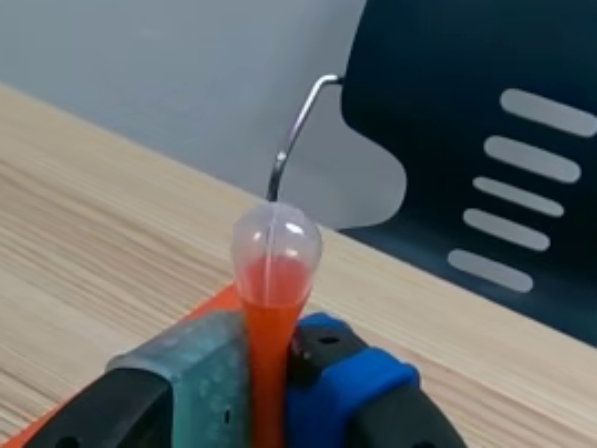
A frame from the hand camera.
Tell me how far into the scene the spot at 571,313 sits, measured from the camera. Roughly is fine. about 101 cm
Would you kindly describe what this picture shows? A gripper with one translucent greenish finger pad and one blue one holds a clear-topped, bulb-ended object with orange-red in it, above a light wood-grain table with a slotted dark chair back behind.
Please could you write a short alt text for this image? A gripper holding a bulb-ended plastic object over a wooden table.
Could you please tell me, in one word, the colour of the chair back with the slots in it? Black
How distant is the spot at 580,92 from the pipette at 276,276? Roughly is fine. about 87 cm
